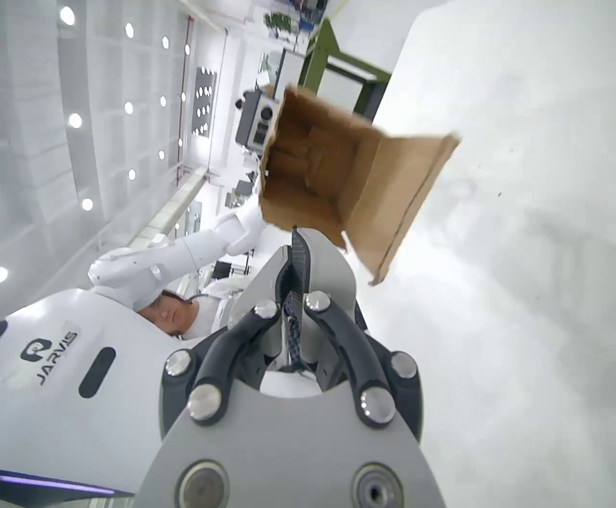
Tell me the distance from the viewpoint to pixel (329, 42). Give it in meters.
0.72 meters.
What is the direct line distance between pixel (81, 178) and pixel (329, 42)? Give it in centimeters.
485 centimeters.
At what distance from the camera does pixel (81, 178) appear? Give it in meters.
3.72 meters.
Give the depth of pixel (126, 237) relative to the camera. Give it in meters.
4.81 meters.
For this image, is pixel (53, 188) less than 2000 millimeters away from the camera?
No.
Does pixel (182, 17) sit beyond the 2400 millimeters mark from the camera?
Yes.
